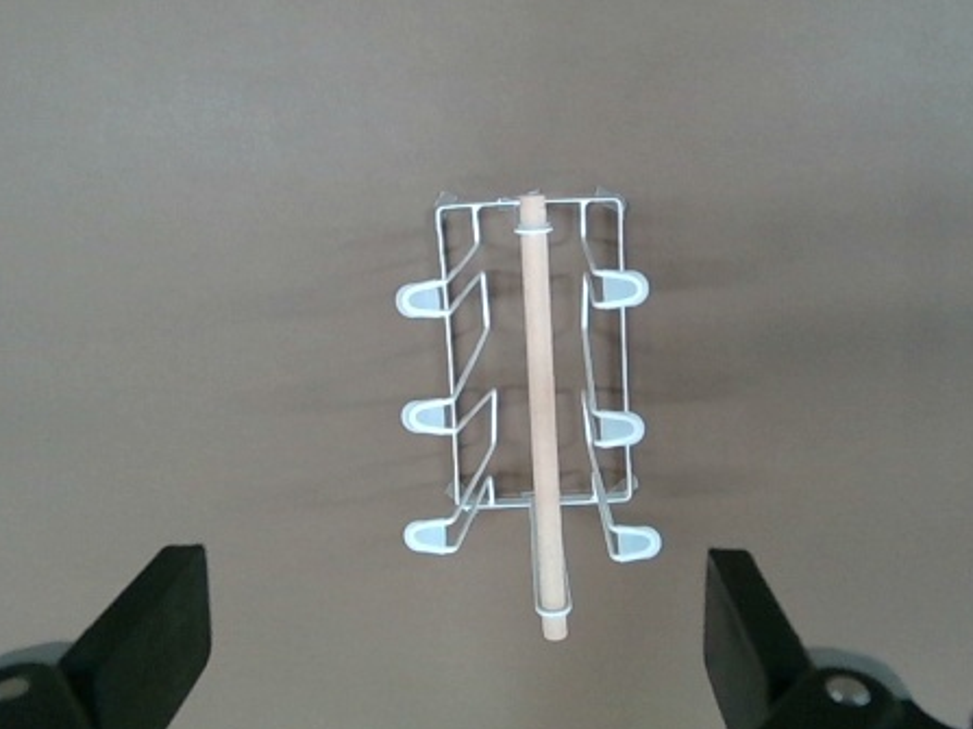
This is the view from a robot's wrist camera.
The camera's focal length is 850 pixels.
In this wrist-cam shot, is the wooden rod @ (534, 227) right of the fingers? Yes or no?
Yes
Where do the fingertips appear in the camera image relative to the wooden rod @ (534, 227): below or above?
In the camera image, the fingertips are below the wooden rod @ (534, 227).
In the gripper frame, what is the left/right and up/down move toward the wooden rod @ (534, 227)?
It's 2.3cm to the right and 6.6cm up in the gripper's frame.
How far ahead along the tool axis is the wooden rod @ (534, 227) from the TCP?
27.8cm along the approach axis.
